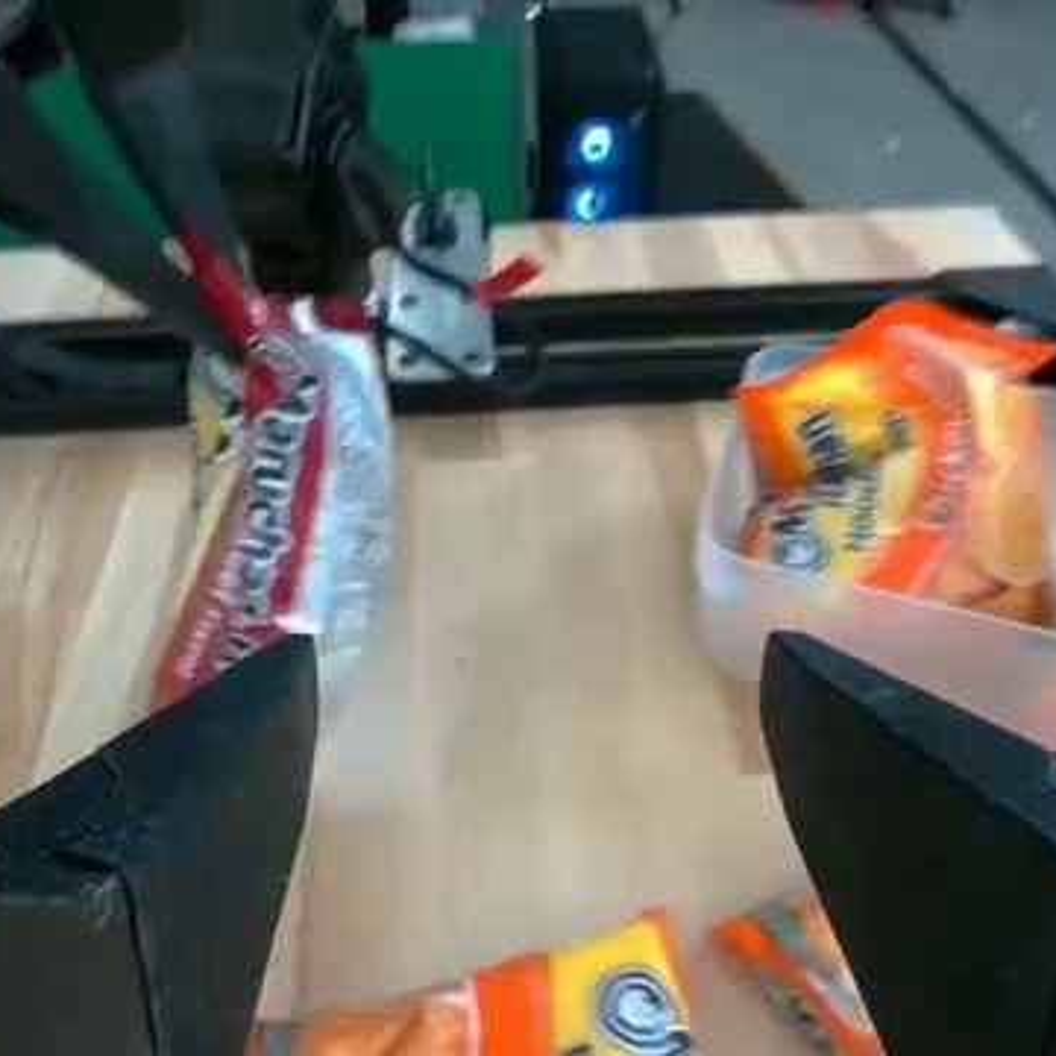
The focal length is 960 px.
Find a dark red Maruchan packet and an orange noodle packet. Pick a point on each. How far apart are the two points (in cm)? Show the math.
Dark red Maruchan packet: pixel (291, 423), depth ≈ 20.2 cm
Orange noodle packet: pixel (893, 426), depth ≈ 32.9 cm
Difference in the image plane ≈ 18.3 cm
Depth difference = 32.9 - 20.2 = 12.7 cm
Straight-line distance = √(difference in the image plane² + depth difference²) = √(18.3² + 12.7²) = 22.3 cm
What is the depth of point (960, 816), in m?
0.072
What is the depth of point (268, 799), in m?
0.086
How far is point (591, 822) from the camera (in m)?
0.305
